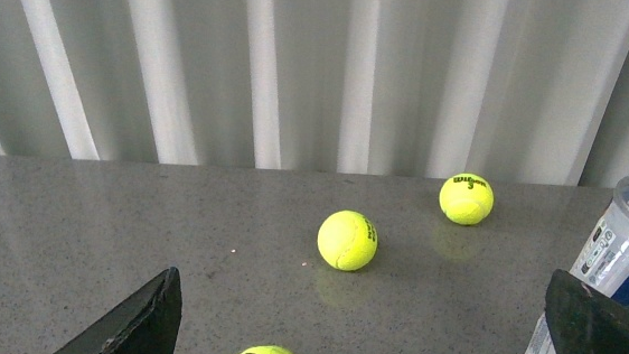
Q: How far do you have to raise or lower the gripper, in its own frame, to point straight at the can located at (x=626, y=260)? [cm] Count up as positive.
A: -9.8
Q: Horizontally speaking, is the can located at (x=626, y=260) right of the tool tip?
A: yes
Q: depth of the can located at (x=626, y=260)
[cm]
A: 26.6
